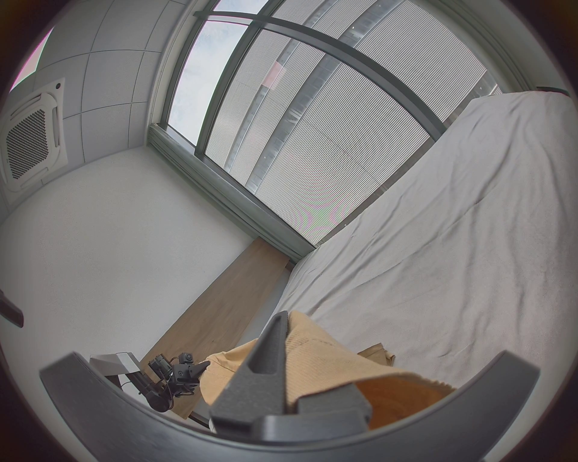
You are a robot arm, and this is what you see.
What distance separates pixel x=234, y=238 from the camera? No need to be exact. Pixel x=234, y=238 sits about 150 cm away.
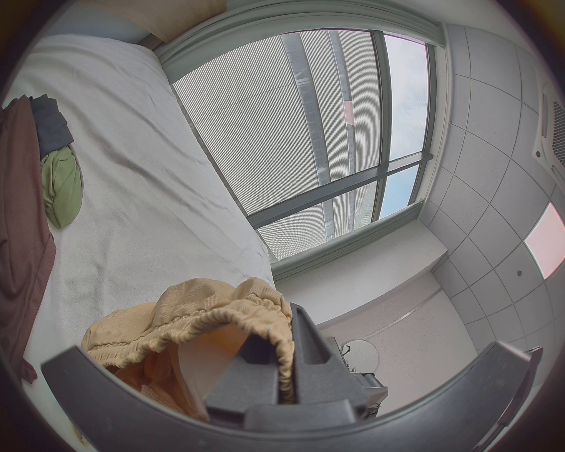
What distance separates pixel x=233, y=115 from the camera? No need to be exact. Pixel x=233, y=115 sits about 92 cm away.
